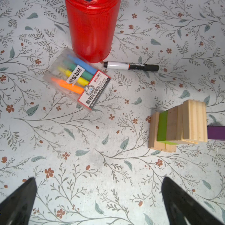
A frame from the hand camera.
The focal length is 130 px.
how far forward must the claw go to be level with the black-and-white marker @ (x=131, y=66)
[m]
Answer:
0.278 metres.
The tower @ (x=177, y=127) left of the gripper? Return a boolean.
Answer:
False
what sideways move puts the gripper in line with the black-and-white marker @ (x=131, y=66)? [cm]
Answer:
Right by 8.7 centimetres.
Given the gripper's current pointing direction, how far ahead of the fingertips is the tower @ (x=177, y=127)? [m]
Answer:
0.122 metres.
